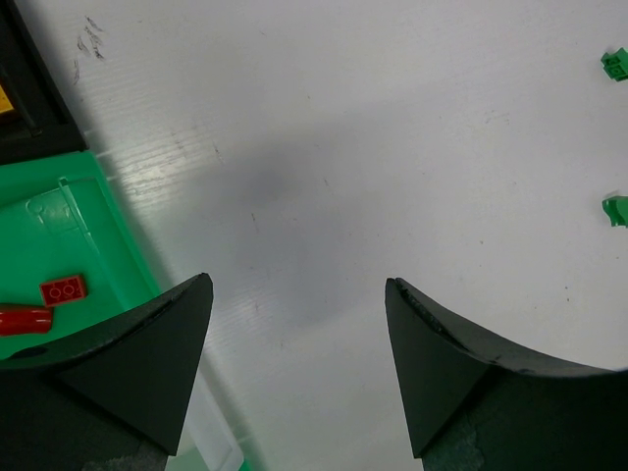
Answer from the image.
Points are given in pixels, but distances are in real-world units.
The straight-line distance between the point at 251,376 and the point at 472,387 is 10.4 in.
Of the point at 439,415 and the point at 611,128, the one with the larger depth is the point at 611,128.
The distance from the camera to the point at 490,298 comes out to 14.5 in.
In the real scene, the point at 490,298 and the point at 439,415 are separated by 12.4 in, point to point.
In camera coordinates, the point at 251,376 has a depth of 12.1 in.
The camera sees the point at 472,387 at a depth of 2.8 in.
